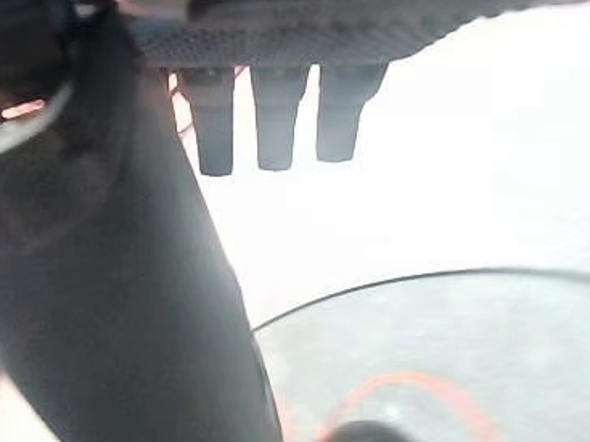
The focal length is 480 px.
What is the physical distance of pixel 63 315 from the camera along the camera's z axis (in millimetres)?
59

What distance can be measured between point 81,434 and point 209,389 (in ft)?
0.07

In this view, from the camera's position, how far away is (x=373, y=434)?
25.8cm

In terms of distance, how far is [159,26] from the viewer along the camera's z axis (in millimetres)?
61

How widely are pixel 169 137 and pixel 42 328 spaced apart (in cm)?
3.0

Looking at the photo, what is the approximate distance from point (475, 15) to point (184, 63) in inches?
1.62

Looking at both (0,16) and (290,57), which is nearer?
(0,16)

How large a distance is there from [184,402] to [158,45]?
5.4 centimetres

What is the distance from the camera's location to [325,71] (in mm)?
99

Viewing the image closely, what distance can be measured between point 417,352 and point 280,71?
210 mm

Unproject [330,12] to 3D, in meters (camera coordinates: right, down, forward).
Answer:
(0.004, -0.027, 0.061)

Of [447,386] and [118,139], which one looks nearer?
[118,139]

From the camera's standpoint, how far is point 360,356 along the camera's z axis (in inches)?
11.74

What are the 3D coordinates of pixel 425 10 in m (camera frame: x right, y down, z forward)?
(0.016, -0.027, 0.063)

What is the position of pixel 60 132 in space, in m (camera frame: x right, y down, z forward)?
(-0.025, -0.010, 0.049)

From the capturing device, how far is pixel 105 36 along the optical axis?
5.3 cm

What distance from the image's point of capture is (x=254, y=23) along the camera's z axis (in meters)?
0.06

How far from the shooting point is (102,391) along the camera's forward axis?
2.64 inches

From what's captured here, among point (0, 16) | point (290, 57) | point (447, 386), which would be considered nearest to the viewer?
point (0, 16)

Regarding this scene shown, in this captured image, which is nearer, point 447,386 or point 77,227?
point 77,227

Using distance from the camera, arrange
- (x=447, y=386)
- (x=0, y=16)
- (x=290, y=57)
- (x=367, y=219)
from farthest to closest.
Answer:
(x=367, y=219)
(x=447, y=386)
(x=290, y=57)
(x=0, y=16)

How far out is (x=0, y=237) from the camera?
0.05 meters
